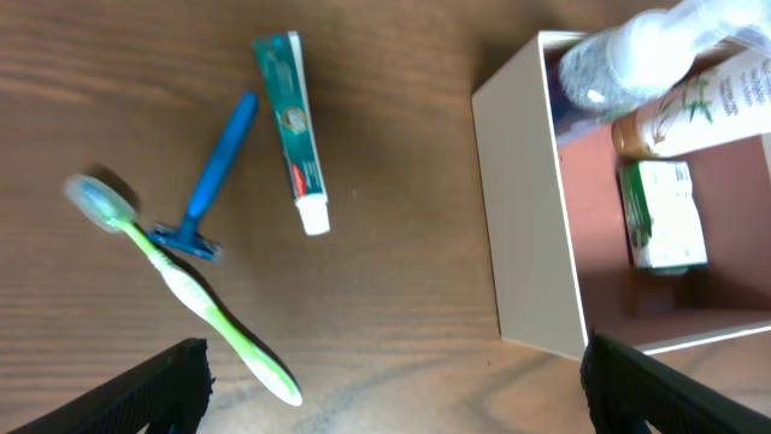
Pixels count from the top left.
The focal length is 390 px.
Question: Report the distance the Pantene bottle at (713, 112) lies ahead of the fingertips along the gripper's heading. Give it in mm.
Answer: 197 millimetres

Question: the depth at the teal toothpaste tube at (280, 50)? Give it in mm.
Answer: 275 millimetres

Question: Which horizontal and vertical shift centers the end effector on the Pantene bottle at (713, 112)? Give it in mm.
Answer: 221 millimetres to the right and 20 millimetres up

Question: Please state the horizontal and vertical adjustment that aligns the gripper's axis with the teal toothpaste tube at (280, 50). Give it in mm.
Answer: 76 millimetres to the left and 57 millimetres up

